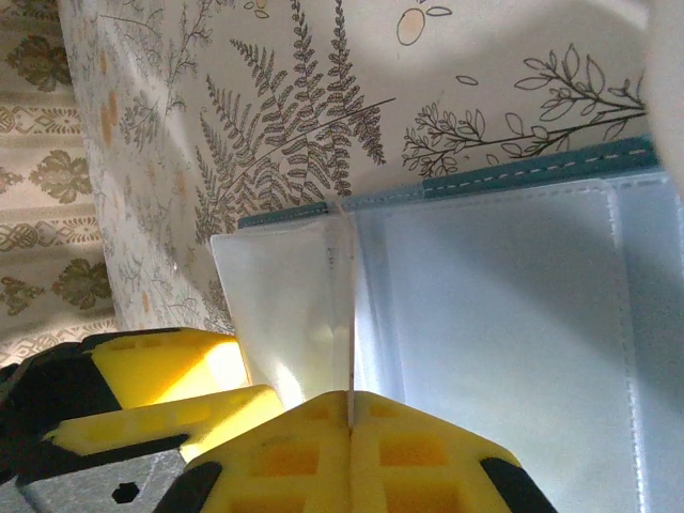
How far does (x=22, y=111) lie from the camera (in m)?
0.511

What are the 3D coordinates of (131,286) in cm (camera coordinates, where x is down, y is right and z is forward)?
(3.0, -20.6, 40.0)

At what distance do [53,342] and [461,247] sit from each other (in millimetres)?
603

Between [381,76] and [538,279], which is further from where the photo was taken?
[381,76]

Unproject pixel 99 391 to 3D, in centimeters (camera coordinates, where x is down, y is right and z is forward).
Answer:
(5.4, -9.8, 16.5)

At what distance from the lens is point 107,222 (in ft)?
1.469

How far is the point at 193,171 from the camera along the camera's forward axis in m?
0.220

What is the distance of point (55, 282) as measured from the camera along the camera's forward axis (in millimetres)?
531

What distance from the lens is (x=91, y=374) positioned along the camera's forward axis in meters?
0.163

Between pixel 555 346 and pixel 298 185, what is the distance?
95mm

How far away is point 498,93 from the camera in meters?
0.083

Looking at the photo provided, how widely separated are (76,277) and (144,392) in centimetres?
46.4

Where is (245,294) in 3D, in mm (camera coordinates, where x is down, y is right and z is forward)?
(16, -43, 179)

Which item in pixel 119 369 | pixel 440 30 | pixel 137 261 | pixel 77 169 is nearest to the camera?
pixel 440 30

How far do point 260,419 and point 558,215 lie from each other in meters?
0.103

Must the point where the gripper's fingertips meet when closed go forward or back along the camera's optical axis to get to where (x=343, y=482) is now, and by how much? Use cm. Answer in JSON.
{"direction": "back", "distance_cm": 3.4}

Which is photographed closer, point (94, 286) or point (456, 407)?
point (456, 407)

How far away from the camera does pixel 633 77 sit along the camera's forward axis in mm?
65

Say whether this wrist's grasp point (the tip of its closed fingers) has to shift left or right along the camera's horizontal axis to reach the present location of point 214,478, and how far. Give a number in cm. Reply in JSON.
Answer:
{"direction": "left", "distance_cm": 2.0}

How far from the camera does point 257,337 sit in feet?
0.566

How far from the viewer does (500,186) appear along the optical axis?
85 millimetres

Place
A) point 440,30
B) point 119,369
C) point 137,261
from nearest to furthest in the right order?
point 440,30 < point 119,369 < point 137,261

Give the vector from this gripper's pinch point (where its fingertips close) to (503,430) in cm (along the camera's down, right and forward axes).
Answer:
(0.4, 3.5, 0.1)

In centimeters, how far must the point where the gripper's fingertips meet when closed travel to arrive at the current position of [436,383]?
2.7

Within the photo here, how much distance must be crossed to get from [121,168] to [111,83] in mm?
67

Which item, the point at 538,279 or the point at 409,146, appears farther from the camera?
the point at 409,146
